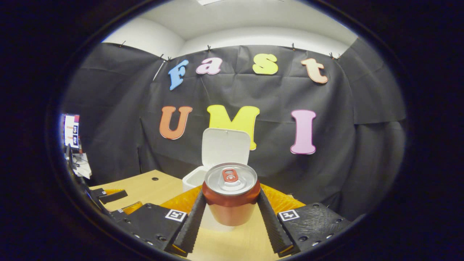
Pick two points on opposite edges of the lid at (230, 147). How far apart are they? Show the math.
Actual span ≈ 19.3 cm
Edges: (201, 147), (249, 148)
Span in the image = sqrt((249 - 201)^2 + (148 - 147)^2) = 48 px
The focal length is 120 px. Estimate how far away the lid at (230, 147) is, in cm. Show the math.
Depth = focal length * actual span / span in the image = 120 * 19.3 / 48 = 48.2 cm
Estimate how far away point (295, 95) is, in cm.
64.1
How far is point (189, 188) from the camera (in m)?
0.290
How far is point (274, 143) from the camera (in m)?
0.665
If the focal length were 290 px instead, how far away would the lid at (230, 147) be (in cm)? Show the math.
Depth = focal length * actual span / span in the image = 290 * 19.3 / 48 = 116.6 cm
